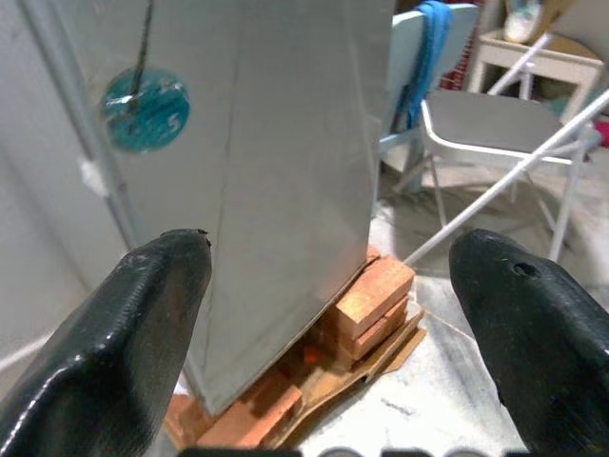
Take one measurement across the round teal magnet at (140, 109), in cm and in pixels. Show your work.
Actual span ≈ 7.1 cm
Edges: (105, 122), (187, 93)
Span in the image = √((187 − 105)² + (122 − 93)²) = 87 px
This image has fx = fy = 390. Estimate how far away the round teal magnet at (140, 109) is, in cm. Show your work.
Distance = focal length × actual span ÷ span in the image = 390 × 7.1 ÷ 87 = 31.8 cm
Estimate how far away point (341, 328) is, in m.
0.833
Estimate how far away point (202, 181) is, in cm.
38.5
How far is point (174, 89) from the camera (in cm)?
32.1
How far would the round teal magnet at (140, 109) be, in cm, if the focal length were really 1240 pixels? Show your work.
Distance = focal length × actual span ÷ span in the image = 1240 × 7.1 ÷ 87 = 101.2 cm
